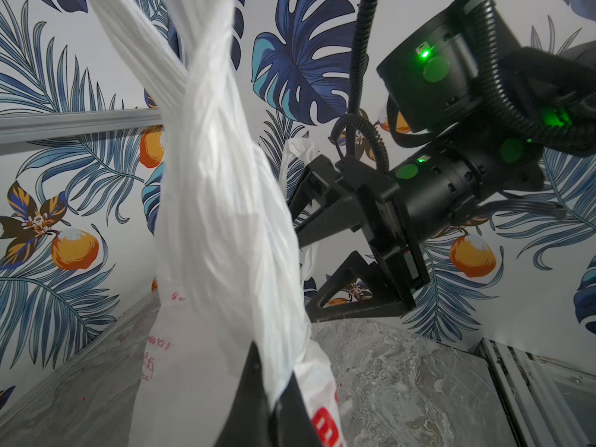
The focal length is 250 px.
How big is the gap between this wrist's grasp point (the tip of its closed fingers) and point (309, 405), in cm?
2.0

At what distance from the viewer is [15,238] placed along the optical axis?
325 millimetres

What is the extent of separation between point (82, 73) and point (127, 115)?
0.272 feet

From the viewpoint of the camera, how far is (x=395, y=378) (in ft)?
1.61

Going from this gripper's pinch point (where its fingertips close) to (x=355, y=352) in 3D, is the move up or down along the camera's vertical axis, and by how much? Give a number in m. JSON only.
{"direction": "down", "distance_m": 0.193}

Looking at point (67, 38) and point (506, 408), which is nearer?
point (67, 38)

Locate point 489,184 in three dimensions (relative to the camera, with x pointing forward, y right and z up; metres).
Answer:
(0.185, 0.129, 0.025)

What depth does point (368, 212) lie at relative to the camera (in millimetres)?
177

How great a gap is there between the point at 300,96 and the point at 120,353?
23.46 inches

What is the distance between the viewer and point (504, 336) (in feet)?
1.90

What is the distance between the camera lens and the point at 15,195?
315 millimetres

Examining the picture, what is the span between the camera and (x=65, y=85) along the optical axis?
13.55 inches

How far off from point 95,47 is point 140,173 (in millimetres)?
223

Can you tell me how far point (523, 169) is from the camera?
0.613ft

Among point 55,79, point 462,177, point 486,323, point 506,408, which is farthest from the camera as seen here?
point 486,323

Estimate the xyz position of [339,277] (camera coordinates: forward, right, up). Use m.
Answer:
(0.234, 0.036, -0.045)

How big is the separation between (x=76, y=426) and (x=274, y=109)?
0.62m

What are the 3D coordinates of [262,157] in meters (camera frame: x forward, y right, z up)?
(0.079, -0.012, 0.020)

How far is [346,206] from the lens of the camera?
0.561 ft

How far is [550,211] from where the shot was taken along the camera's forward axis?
18.53 inches

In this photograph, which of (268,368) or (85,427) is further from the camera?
(85,427)

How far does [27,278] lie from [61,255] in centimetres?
5.3

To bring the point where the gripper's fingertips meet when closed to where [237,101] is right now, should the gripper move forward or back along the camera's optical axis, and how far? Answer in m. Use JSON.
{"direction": "back", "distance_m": 0.026}

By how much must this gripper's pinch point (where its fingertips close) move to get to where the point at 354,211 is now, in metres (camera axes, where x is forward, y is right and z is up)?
(0.076, 0.047, 0.054)

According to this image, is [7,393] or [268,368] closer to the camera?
[268,368]

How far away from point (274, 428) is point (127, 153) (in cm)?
56.4

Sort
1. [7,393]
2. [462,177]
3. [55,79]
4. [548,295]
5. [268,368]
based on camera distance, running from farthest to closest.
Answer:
1. [548,295]
2. [7,393]
3. [55,79]
4. [462,177]
5. [268,368]
